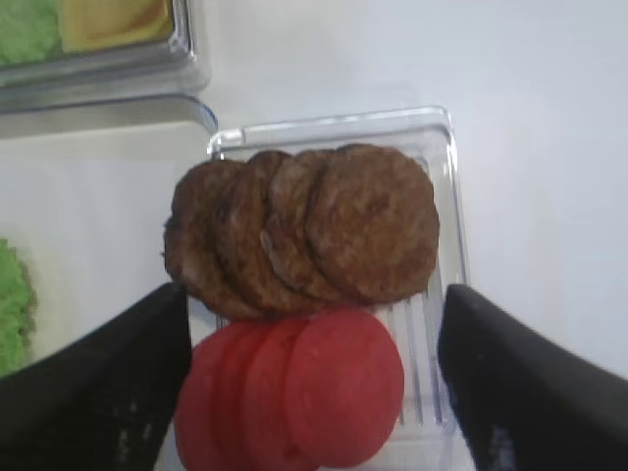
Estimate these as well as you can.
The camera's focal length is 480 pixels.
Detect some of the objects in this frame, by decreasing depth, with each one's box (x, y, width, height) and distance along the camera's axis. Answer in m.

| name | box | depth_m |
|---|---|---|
| clear plastic tray | [0, 97, 473, 374] | 0.317 |
| green lettuce | [0, 0, 61, 66] | 0.299 |
| green lettuce | [0, 239, 33, 138] | 0.294 |
| yellow cheese slice | [61, 0, 112, 52] | 0.289 |
| clear plastic tray | [0, 0, 209, 109] | 0.288 |
| red tomato slice | [285, 309, 119, 158] | 0.262 |
| brown burger patty | [306, 145, 134, 157] | 0.256 |
| brown burger patty | [262, 150, 85, 151] | 0.237 |
| brown burger patty | [215, 151, 105, 165] | 0.237 |
| red tomato slice | [241, 318, 77, 153] | 0.234 |
| red tomato slice | [212, 324, 59, 147] | 0.229 |
| brown burger patty | [165, 160, 97, 160] | 0.227 |
| red tomato slice | [174, 322, 81, 149] | 0.221 |

